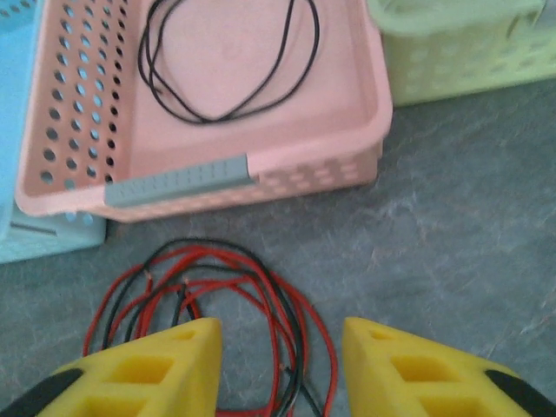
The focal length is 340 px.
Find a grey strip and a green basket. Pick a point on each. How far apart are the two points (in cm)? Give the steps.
Grey strip: at (217, 175), depth ≈ 15.5 cm
Green basket: at (448, 48), depth ≈ 16.4 cm
Offset across the image ≈ 12.7 cm
Depth offset = 16.4 - 15.5 = 0.9 cm
Distance = sqrt(offset across the image^2 + depth offset^2) = sqrt(12.7^2 + 0.9^2) = 12.7 cm
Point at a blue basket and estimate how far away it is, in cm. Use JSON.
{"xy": [28, 238], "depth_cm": 20.9}
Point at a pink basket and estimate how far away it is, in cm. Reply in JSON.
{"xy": [105, 154], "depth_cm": 25.7}
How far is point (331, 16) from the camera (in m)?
0.258
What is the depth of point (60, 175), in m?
0.216
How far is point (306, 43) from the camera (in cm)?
25.8
